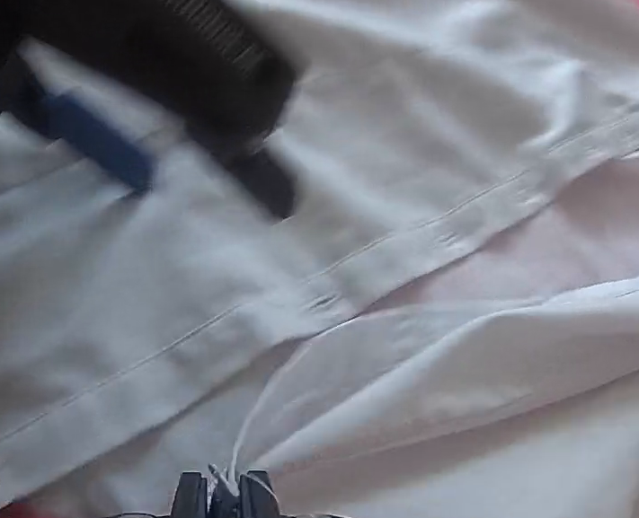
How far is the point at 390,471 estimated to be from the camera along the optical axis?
0.697ft

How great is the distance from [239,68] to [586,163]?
26.8 cm

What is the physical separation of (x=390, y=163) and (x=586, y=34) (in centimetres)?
25.3

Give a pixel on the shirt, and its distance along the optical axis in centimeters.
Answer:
[406, 117], 31.9 centimeters

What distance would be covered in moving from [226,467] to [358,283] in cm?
9.0

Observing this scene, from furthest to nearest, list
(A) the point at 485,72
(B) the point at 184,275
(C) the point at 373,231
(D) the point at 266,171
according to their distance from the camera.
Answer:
1. (A) the point at 485,72
2. (C) the point at 373,231
3. (B) the point at 184,275
4. (D) the point at 266,171

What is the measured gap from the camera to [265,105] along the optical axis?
150 millimetres

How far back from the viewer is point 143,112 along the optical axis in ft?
0.868

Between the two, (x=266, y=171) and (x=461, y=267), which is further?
(x=461, y=267)

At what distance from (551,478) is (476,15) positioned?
291 millimetres

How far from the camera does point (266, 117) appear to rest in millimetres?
152

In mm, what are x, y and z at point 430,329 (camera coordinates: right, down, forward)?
(40, 25, 240)

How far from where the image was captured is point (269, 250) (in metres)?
0.250

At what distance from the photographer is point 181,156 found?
25.9 cm

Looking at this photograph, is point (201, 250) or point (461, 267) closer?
point (201, 250)

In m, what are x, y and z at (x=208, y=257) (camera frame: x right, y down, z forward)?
(-0.040, -0.001, 0.239)

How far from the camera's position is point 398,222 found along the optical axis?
281 millimetres

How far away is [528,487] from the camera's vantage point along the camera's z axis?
0.722 ft
